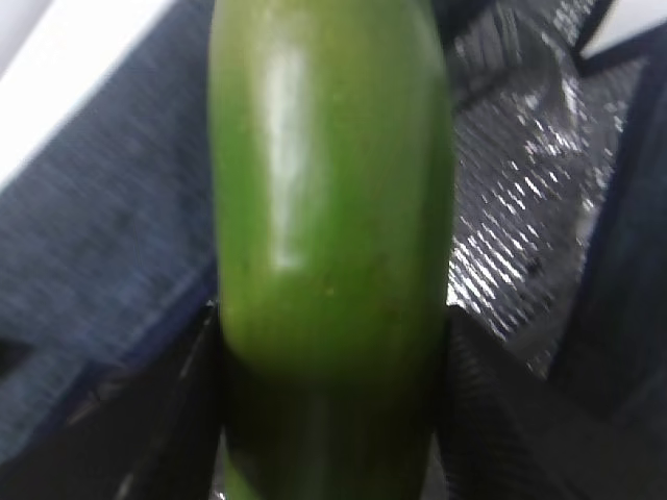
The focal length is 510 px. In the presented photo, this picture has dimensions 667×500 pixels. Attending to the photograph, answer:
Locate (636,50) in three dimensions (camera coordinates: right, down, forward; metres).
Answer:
(0.143, -0.086, 0.246)

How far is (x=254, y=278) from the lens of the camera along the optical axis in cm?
8.7

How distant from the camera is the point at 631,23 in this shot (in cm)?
24.9

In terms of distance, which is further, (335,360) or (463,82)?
(463,82)

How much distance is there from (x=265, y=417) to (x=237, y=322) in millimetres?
18

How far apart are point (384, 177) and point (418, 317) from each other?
26mm

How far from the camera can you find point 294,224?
0.082m

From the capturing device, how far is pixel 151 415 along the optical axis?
0.243 feet

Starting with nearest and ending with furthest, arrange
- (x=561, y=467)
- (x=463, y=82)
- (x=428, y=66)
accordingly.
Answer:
(x=561, y=467), (x=428, y=66), (x=463, y=82)

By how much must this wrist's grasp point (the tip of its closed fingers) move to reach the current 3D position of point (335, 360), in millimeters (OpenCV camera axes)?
(1, -3, -34)

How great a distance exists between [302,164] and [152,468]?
0.153ft

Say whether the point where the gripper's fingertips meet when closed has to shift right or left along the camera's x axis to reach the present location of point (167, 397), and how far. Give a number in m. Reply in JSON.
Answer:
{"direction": "left", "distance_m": 0.025}

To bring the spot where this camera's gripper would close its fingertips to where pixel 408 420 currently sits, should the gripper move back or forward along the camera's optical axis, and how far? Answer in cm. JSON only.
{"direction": "back", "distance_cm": 2.4}

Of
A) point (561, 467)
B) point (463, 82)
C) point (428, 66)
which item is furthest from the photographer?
point (463, 82)

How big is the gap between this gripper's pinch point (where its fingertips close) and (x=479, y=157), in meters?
0.179

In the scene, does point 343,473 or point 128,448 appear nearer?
point 128,448

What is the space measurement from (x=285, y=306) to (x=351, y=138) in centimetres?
3.0

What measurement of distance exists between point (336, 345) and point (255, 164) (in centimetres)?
3.3

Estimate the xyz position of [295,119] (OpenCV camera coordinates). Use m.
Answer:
(-0.006, -0.017, 0.079)

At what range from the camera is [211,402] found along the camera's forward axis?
0.096m

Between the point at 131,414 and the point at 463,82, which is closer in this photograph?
the point at 131,414

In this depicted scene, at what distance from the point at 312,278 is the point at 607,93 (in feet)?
0.742

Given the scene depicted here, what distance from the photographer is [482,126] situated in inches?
10.71

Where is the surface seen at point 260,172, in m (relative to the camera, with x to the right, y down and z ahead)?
(-0.012, -0.010, 0.083)

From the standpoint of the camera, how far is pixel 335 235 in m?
0.082

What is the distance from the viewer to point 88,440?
0.068m

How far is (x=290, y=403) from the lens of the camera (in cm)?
9.0
